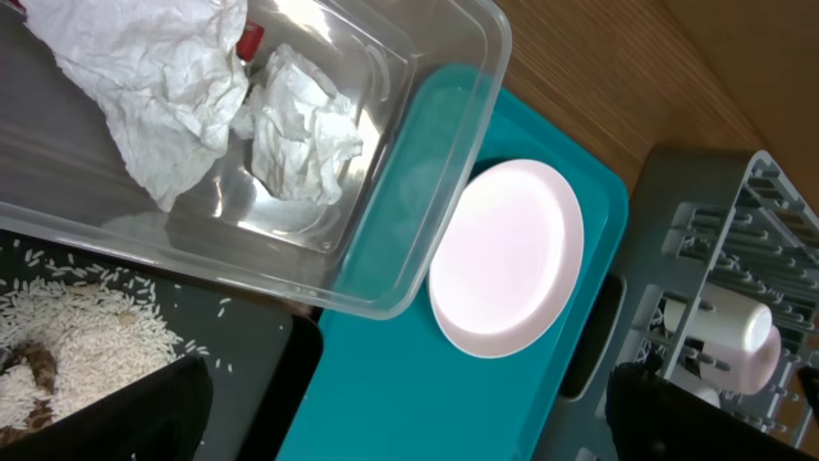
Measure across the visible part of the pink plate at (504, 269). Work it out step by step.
True span ≈ 19.1 cm
Edges: (467, 353), (551, 167)
Span in pixels = sqrt((551 - 467)^2 + (353 - 167)^2) = 204 px
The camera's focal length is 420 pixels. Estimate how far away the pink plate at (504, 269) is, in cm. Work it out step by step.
Distance from the camera = focal length * true span / span in pixels = 420 * 19.1 / 204 = 39.3 cm
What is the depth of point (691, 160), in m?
0.46
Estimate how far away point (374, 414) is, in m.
0.36
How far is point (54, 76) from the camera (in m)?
0.22
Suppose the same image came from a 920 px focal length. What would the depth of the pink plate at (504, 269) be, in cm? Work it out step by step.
Distance from the camera = focal length * true span / span in pixels = 920 * 19.1 / 204 = 86.1 cm
